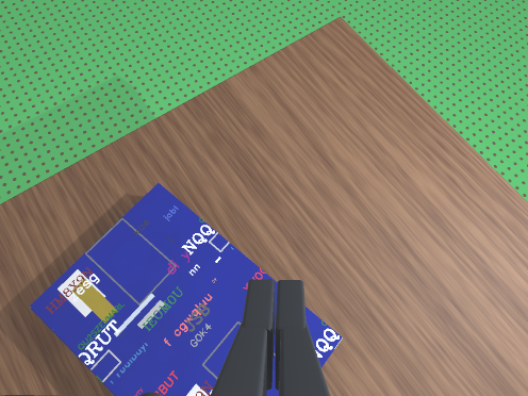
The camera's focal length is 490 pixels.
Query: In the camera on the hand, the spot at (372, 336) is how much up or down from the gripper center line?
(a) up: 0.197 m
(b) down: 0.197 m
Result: b
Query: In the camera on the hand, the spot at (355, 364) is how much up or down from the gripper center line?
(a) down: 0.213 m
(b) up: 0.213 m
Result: a
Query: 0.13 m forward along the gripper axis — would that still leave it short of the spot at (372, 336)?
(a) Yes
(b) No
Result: a
